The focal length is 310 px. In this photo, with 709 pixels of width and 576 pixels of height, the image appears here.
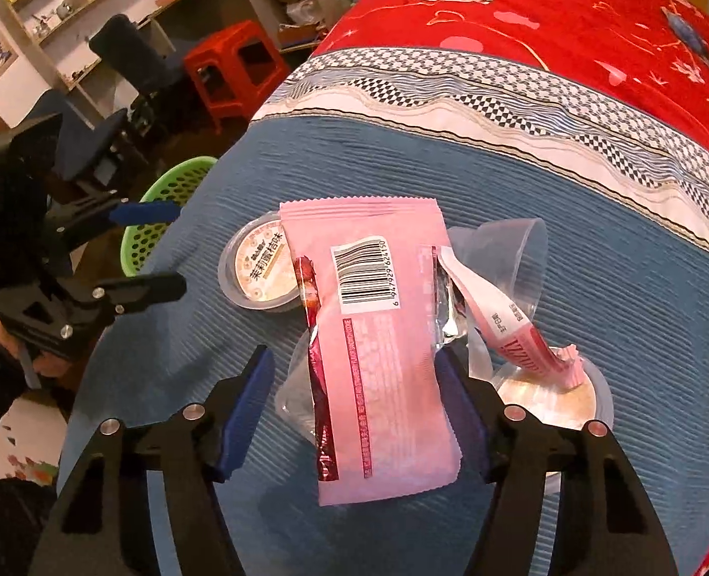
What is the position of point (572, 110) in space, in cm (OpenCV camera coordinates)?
(22.1, -17.5, 21.1)

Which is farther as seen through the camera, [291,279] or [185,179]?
[185,179]

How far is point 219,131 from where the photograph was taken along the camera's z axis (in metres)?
1.27

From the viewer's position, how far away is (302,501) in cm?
14.3

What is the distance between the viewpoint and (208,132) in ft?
4.33

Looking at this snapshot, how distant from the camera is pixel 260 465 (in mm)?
156

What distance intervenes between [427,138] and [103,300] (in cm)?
25.7

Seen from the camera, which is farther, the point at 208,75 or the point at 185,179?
the point at 208,75

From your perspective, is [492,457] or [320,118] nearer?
[492,457]

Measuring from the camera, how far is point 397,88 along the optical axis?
27.7 cm

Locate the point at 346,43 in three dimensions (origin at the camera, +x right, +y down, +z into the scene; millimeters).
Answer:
(-13, -394, 379)

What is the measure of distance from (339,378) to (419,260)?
5.8cm

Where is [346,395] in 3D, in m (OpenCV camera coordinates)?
(-0.003, 0.039, 0.107)

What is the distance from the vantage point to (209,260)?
0.23 meters

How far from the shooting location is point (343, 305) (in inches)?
4.59

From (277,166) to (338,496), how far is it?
0.853 ft

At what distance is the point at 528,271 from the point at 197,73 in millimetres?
1453

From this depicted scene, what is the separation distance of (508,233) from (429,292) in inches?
1.80

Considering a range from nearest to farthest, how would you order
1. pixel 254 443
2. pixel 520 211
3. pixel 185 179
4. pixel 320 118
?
1. pixel 254 443
2. pixel 520 211
3. pixel 320 118
4. pixel 185 179

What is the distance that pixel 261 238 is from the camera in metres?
0.19

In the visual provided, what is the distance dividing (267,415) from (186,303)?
11.2 cm

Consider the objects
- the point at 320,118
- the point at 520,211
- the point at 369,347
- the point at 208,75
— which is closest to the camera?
the point at 369,347

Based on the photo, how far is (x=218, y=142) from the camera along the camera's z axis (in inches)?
49.10
